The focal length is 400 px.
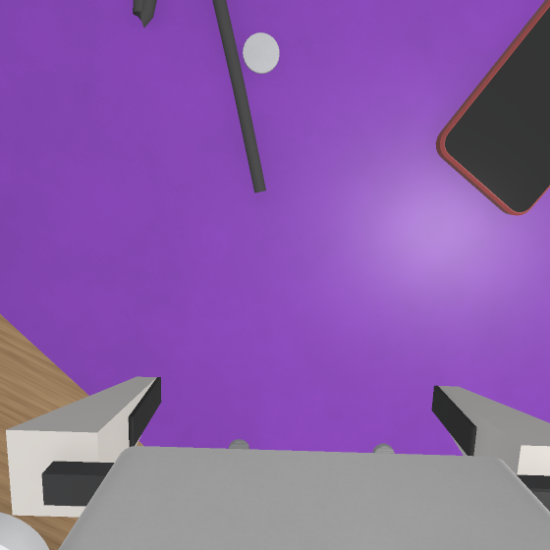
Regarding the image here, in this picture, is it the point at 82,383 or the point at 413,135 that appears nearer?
the point at 413,135

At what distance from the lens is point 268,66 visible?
0.207m

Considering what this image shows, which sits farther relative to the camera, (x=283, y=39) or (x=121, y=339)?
(x=121, y=339)

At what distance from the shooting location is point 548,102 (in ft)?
0.700

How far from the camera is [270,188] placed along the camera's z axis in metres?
0.224

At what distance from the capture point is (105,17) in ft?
0.655

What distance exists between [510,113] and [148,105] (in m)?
0.193

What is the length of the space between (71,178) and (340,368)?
193mm

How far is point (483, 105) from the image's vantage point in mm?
212

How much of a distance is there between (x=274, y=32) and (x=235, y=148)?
6.1 centimetres

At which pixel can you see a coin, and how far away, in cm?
(260, 53), 20.6 cm

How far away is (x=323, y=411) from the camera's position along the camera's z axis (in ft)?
0.852

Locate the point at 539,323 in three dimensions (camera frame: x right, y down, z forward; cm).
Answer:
(16.9, 3.1, 25.3)

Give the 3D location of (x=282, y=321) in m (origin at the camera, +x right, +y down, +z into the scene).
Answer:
(0.005, 0.029, 0.243)

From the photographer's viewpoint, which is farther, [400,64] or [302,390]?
[302,390]

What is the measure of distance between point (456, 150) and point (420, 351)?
122 millimetres

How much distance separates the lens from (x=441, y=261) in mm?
240

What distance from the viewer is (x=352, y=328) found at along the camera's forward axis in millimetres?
247
